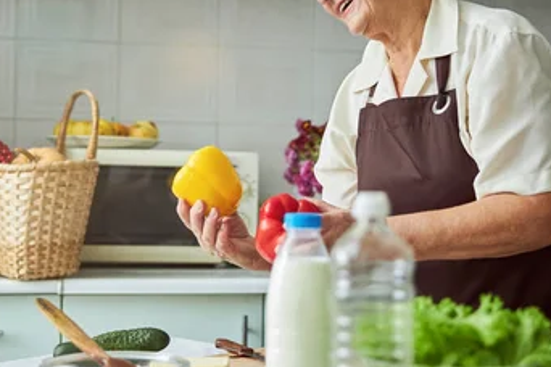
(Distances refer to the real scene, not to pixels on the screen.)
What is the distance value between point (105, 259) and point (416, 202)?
112cm

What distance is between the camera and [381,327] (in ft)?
2.92

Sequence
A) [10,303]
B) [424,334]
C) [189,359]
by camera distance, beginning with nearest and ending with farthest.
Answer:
[424,334] → [189,359] → [10,303]

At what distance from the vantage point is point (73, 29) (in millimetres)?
2930

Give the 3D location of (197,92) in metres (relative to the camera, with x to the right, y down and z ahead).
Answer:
(-0.22, -0.26, 2.98)

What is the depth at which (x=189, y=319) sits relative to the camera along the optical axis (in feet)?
8.00

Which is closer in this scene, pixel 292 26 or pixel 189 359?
pixel 189 359

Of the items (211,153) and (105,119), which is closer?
(211,153)

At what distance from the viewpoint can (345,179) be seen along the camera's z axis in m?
1.88

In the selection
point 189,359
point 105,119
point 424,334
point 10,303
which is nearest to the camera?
point 424,334

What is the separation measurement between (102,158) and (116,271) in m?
0.28

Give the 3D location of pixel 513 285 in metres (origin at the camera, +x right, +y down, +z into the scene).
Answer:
(0.38, 0.16, 1.64)

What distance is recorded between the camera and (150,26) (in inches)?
117

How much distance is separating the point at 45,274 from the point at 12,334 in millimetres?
149

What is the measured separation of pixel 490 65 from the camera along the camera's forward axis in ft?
5.04

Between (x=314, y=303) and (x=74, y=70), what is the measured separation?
2.05m

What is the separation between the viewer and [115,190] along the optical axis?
2607mm

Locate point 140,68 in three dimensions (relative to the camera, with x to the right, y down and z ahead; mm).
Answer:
(-378, -325, 2958)

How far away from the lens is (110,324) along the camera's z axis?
2.41 meters

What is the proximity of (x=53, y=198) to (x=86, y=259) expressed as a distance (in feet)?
0.87

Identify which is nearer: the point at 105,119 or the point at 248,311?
the point at 248,311

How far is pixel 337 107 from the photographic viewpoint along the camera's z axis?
6.16ft

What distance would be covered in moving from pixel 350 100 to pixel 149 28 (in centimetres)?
123
